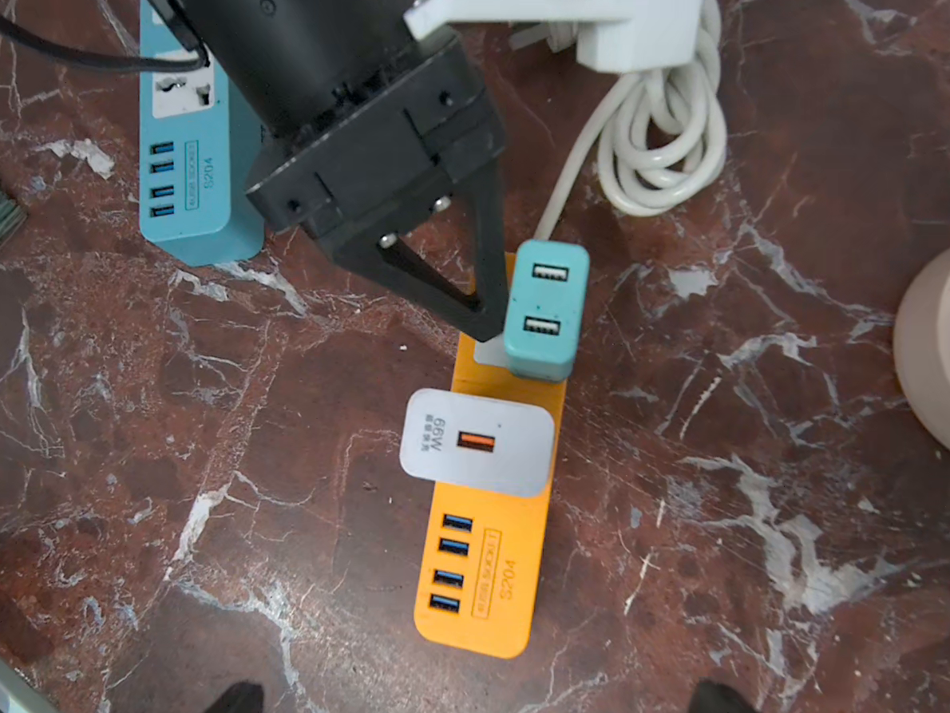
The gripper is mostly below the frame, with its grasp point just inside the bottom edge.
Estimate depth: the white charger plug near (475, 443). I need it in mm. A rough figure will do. 183 mm.
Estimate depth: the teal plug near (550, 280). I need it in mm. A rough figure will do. 188 mm.
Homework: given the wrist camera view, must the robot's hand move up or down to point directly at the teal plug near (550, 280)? Up.
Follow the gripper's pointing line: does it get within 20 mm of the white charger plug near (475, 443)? Yes.
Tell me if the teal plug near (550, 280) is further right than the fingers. Yes.
